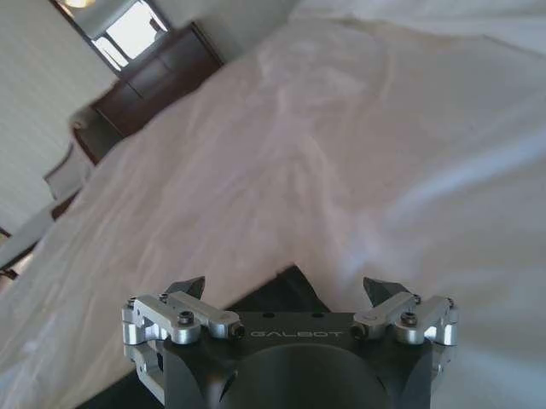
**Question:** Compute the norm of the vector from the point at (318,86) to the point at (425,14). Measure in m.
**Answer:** approximately 0.190 m

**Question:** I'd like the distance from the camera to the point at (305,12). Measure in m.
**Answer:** approximately 1.196 m

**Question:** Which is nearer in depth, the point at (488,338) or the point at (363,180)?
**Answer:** the point at (488,338)

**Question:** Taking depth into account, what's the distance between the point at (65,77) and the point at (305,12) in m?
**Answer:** approximately 2.863 m

